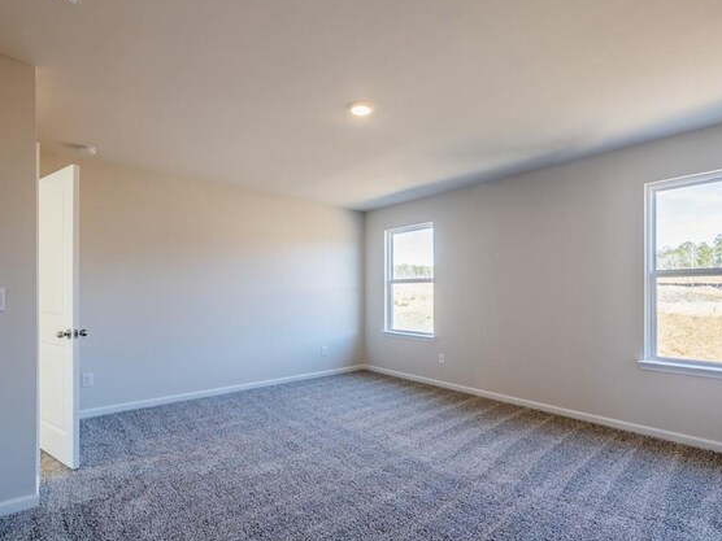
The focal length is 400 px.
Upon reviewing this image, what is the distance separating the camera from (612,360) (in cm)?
353

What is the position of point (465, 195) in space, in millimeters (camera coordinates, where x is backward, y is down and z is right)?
(-4772, -883, 1229)

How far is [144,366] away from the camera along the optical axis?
3966 millimetres

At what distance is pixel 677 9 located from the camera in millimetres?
1847

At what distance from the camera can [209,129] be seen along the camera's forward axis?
3.05 metres

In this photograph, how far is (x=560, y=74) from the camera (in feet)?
7.70

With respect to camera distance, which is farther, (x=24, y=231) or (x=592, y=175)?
(x=592, y=175)

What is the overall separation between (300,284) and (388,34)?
3.69 metres

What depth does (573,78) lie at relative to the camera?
2.39 metres

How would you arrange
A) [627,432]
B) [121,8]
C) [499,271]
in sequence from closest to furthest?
[121,8], [627,432], [499,271]

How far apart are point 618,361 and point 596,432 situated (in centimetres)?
64

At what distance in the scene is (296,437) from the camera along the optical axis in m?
3.23

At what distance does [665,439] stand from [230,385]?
13.7 ft

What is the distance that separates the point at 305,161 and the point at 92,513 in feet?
10.1

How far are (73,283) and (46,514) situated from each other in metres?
1.36

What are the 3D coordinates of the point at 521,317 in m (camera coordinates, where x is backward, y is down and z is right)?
(-4.21, 0.50, 1.68)

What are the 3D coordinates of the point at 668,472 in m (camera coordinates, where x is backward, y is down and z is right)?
(-2.64, 1.34, 2.03)

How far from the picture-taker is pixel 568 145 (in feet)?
11.4

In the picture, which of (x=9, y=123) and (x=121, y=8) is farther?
(x=9, y=123)

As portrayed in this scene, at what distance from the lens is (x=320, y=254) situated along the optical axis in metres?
5.51

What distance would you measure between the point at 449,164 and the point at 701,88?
186 centimetres

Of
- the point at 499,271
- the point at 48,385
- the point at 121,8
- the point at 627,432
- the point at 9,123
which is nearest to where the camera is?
the point at 121,8

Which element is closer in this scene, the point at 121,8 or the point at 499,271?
the point at 121,8
